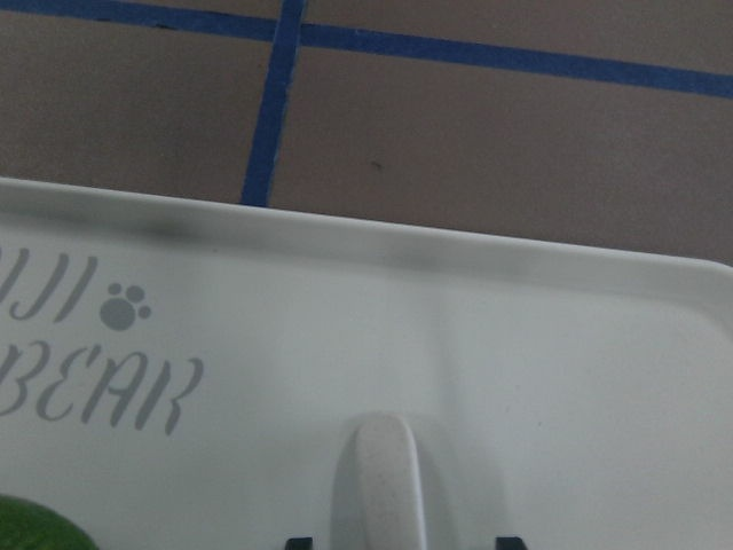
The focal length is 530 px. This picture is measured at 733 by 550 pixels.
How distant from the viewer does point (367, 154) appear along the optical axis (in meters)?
0.193

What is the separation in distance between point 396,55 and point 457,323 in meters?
0.106

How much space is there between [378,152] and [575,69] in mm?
84

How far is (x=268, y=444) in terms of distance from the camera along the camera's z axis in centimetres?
16.4

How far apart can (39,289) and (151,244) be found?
3.9cm

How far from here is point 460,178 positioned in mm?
191

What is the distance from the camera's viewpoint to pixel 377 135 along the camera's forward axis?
19.5 centimetres

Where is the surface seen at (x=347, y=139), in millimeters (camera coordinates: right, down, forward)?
(-7, -51, 195)

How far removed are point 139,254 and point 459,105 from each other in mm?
126

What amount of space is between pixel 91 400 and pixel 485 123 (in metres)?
0.164

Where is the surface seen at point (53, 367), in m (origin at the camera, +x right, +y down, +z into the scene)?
(-0.100, 0.028, 0.169)

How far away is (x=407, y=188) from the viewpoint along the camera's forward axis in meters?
0.190

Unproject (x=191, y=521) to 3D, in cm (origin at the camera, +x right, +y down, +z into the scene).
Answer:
(-5.2, 7.2, 15.8)

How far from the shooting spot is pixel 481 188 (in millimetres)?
190

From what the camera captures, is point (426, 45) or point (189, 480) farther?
point (426, 45)

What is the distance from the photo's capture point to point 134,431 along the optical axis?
164 mm

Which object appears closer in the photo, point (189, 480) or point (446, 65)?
point (189, 480)

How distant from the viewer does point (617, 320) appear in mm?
176

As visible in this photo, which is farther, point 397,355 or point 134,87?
point 134,87

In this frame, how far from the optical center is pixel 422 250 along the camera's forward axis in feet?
0.582

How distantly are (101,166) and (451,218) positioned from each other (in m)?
0.126
